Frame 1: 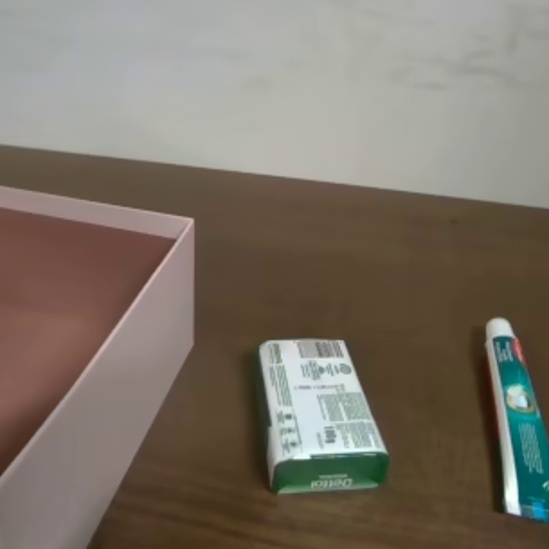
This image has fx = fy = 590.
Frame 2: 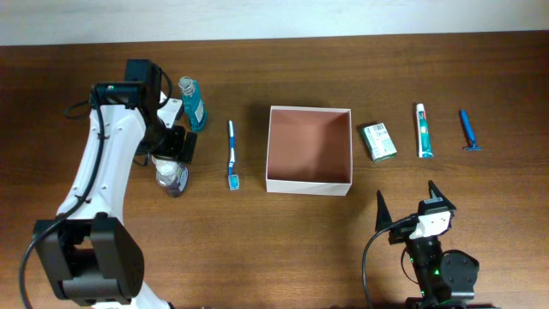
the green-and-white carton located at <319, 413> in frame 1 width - 0.054 m.
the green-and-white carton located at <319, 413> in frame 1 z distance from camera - 0.297 m.
